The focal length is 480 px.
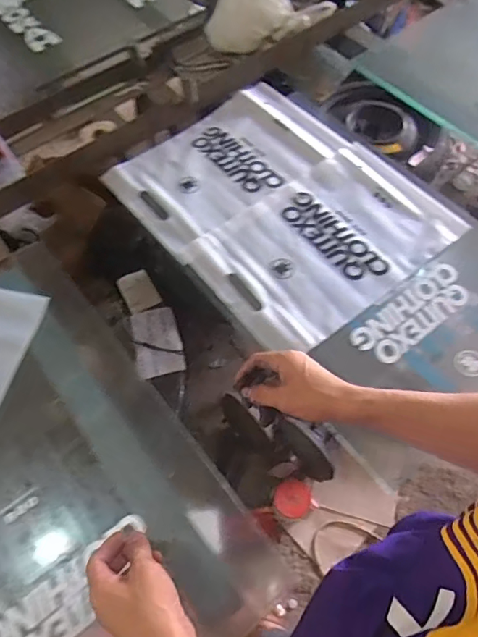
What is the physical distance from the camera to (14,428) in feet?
1.972

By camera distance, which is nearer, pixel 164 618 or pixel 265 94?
pixel 164 618

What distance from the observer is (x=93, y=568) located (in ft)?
1.507

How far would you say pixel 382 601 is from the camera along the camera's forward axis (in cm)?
41.9

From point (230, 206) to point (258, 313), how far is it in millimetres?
197

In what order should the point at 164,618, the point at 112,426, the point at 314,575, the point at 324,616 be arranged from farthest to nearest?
1. the point at 314,575
2. the point at 112,426
3. the point at 324,616
4. the point at 164,618

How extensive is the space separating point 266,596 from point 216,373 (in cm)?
63.9

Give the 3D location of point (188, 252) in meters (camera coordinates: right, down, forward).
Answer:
(-0.076, -0.099, 0.725)

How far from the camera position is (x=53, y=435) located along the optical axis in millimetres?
602

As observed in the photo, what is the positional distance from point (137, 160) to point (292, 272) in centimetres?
34.6

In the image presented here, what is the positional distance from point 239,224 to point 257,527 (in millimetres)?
927

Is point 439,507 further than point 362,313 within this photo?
Yes

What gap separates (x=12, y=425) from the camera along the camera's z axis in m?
0.602

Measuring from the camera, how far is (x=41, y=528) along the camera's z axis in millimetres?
554

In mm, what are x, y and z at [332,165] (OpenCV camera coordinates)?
(156, -256, 803)

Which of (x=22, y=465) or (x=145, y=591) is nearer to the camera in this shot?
(x=145, y=591)

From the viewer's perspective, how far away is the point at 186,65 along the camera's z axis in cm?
91.7

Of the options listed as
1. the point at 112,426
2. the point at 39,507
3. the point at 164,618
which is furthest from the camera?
the point at 112,426

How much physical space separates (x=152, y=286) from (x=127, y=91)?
664 millimetres

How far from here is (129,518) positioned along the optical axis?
558 mm

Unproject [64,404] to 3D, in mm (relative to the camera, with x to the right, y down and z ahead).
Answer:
(-226, 111, 620)

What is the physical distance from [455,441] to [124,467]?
37.9cm

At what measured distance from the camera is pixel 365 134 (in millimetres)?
1577
